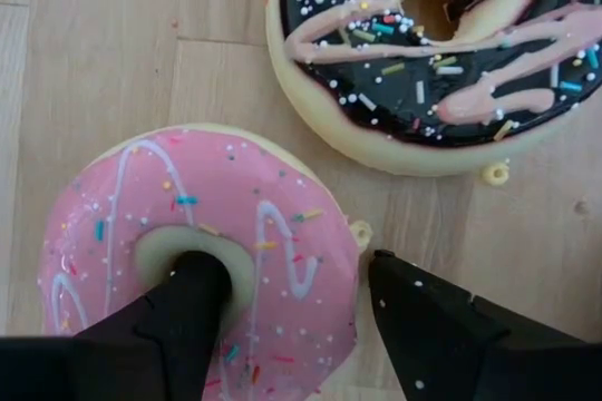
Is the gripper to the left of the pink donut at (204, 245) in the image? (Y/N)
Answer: N.
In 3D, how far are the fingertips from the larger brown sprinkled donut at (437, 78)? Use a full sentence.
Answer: Measured at the fingertips, my distance to the larger brown sprinkled donut at (437, 78) is 6.2 cm.
